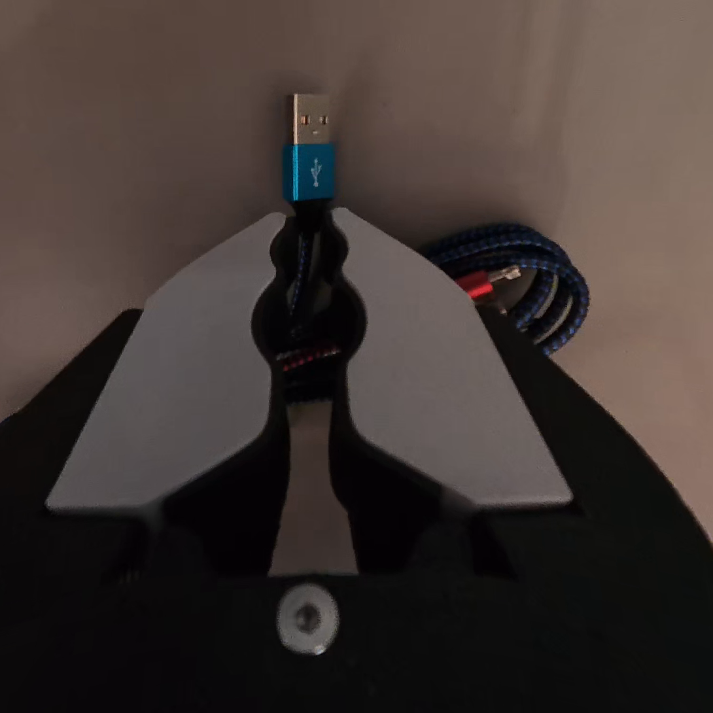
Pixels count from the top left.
Q: Am I right that pixel (388, 411) is closer to the camera than pixel (188, 254), or not?
A: Yes
Q: Distance between pixel (188, 254) and pixel (153, 186) please
Give it in cm.
A: Approx. 2.4 cm
Q: What's the depth of pixel (153, 186) in this frame, in cm?
A: Approx. 15.1 cm
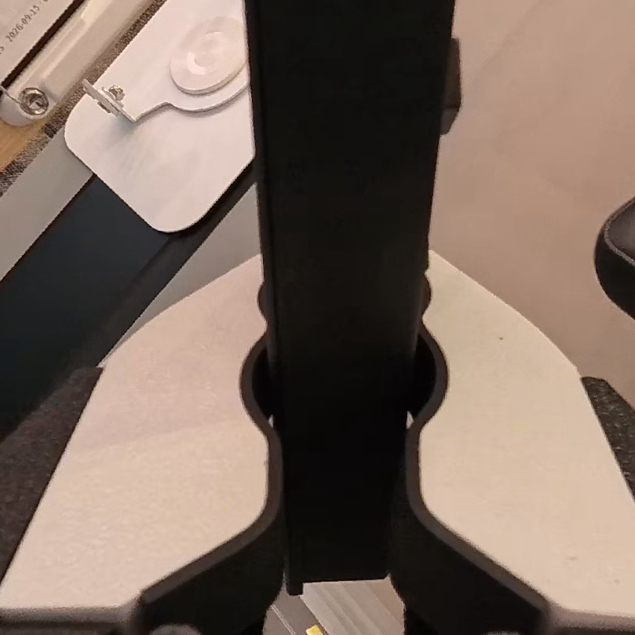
Q: Am I right that pixel (235, 491) is closer to the camera than pixel (302, 546), or not?
A: Yes
Q: Distance between pixel (75, 232) and pixel (560, 505) please
Give it in cm.
A: Approx. 42.8 cm
Q: What's the depth of pixel (217, 351) in this frame, in cm?
A: Approx. 9.9 cm
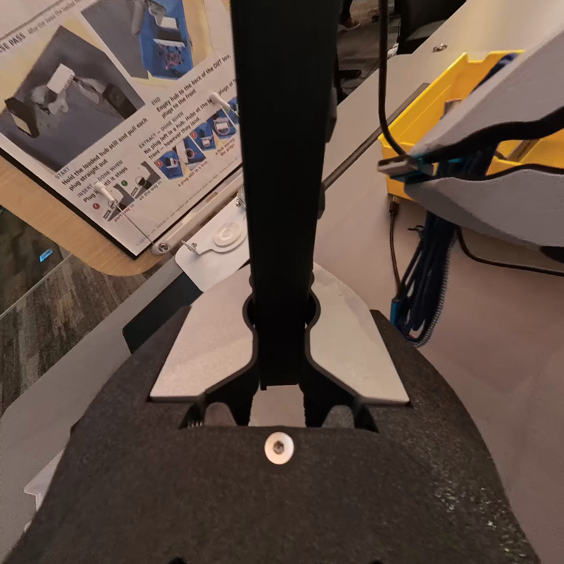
Q: Am I right that the instruction sheet at (107, 122) is closer to the camera than the yellow bin at (433, 100), or not?
A: Yes
Q: Distance between the instruction sheet at (107, 122) and the white stand at (213, 253) please
Give it in cm.
A: Approx. 25.2 cm
Q: What's the depth of the hub at (282, 152) in this frame, in cm?
A: Approx. 5.8 cm
